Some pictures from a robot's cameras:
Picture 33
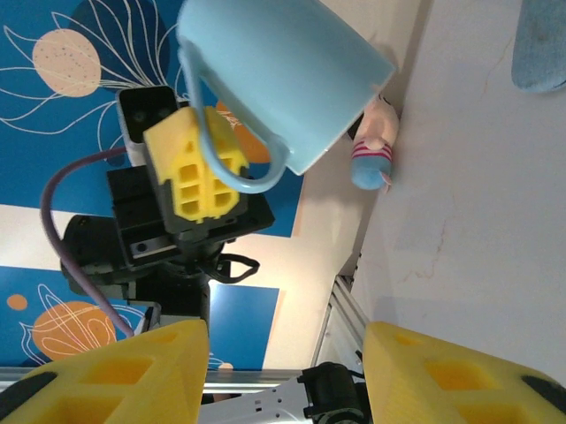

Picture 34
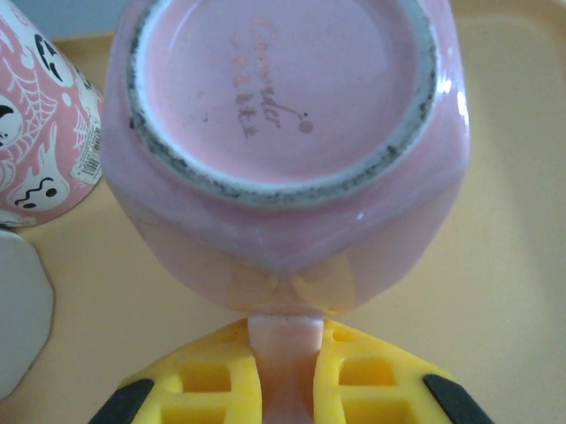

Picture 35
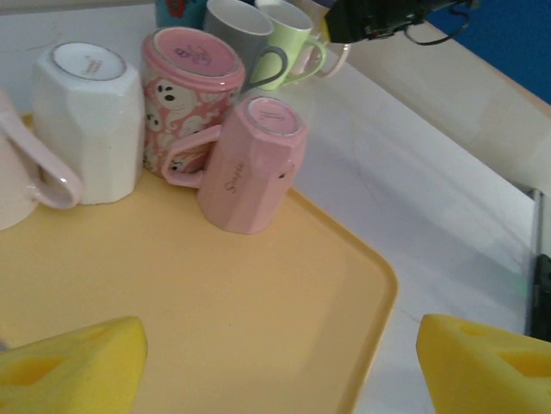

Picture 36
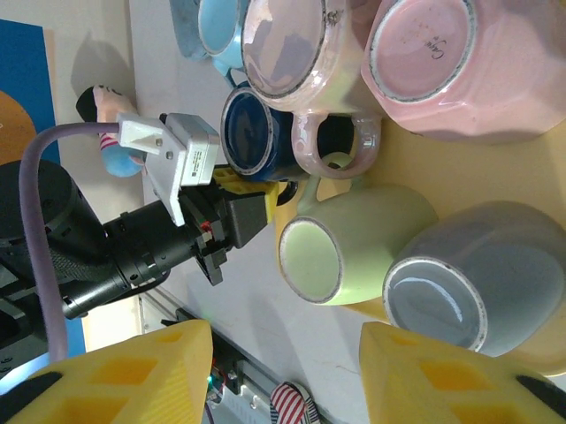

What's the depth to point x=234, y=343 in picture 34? approx. 3.1 in
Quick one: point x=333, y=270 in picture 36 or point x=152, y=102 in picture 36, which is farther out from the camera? point x=152, y=102 in picture 36
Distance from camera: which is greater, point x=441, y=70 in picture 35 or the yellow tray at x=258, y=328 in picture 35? point x=441, y=70 in picture 35
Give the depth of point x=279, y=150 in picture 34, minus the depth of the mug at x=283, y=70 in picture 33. -4.5 in
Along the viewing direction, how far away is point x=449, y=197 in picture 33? approx. 18.3 in
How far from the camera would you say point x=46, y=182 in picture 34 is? approx. 5.6 in
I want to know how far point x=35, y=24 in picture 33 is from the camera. approx. 21.2 in
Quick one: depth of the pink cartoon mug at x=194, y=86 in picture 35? approx. 10.3 in
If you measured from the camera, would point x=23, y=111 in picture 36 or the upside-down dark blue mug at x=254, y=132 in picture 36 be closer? the upside-down dark blue mug at x=254, y=132 in picture 36
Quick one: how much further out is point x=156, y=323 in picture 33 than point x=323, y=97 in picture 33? approx. 5.9 in
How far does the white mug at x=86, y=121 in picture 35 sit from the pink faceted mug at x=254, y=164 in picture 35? approx. 4.8 in
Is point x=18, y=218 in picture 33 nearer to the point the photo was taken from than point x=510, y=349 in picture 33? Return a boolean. false
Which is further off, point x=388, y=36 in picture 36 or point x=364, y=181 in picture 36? point x=364, y=181 in picture 36
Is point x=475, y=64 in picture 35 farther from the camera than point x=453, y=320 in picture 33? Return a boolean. true
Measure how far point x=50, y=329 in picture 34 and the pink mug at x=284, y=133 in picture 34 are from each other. approx. 6.1 in
